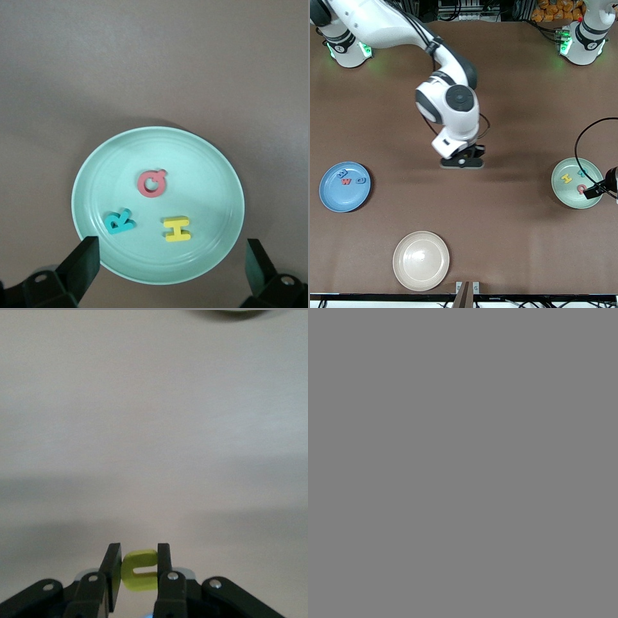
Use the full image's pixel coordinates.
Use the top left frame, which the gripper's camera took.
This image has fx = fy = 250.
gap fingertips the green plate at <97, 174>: 165 mm
